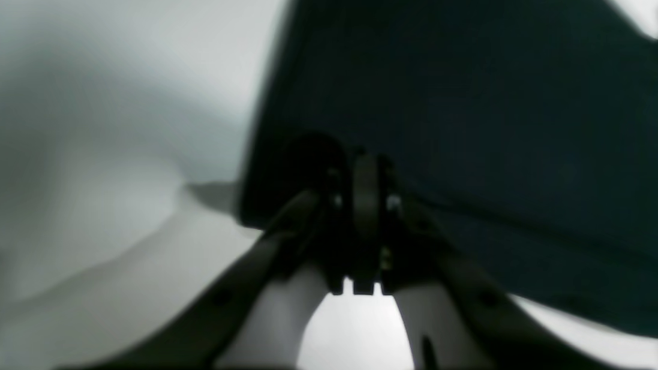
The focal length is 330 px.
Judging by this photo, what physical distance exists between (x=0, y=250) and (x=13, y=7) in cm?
10.5

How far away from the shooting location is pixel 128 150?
16.2 cm

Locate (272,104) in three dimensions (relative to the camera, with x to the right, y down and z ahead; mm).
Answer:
(-31, -45, 183)

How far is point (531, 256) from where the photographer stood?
21.0 cm

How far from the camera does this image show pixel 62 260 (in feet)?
0.50

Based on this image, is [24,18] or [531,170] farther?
[531,170]

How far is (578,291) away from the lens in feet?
0.71

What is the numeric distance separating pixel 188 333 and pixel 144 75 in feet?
0.49

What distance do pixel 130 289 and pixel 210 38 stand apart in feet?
0.42

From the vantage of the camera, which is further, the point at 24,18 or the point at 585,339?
the point at 585,339

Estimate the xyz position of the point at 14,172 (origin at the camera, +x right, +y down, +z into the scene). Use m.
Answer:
(-0.133, -0.006, 0.149)

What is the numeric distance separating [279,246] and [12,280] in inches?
5.66

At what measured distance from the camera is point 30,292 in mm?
150

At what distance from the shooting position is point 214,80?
0.572 ft

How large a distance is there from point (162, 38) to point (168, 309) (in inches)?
5.25

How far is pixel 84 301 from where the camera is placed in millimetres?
157

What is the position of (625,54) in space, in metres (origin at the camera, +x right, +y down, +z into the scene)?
(0.268, -0.118, 0.267)

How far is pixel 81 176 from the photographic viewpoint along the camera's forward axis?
156 mm

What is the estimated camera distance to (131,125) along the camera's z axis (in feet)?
0.53

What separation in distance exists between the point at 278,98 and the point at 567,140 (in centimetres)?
20.6
